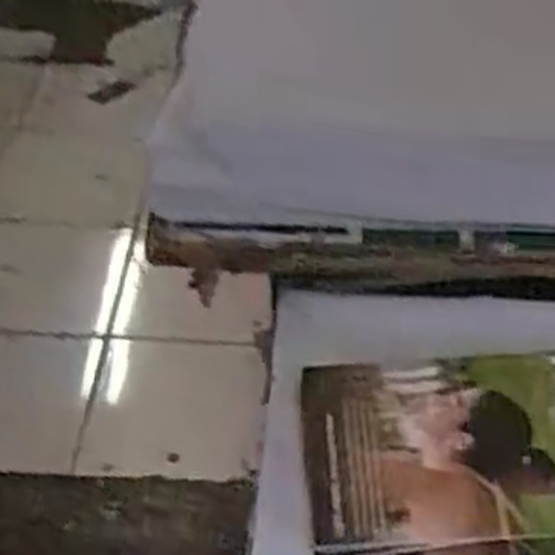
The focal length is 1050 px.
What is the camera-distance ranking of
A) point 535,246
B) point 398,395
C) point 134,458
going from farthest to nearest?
1. point 134,458
2. point 535,246
3. point 398,395

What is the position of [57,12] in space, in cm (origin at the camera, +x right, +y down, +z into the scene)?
(-55.7, -66.9, 285.5)

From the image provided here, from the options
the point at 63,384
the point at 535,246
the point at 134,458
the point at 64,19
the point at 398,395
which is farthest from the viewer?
the point at 64,19

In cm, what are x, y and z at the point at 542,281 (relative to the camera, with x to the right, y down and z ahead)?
(17.2, 0.2, 67.4)

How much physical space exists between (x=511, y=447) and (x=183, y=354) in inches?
53.37

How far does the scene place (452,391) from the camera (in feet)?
1.826

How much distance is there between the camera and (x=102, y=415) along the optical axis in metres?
1.843

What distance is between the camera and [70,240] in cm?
208.8

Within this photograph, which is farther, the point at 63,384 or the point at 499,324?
the point at 63,384

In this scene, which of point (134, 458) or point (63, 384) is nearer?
point (134, 458)

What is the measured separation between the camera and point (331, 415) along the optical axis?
54.8 centimetres

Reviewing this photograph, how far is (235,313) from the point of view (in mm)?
1813

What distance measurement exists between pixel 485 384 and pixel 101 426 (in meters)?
1.354

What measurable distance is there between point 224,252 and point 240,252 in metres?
0.010

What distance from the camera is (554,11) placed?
1.165 m

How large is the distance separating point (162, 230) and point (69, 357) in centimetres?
128.5

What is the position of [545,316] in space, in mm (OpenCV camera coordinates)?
(174, 25, 672)

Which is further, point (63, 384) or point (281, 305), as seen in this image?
point (63, 384)

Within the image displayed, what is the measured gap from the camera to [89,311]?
2.002 m

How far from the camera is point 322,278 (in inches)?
26.90

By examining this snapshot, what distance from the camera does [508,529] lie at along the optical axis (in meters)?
0.501

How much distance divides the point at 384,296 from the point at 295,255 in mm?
67

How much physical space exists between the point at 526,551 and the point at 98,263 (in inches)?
63.55
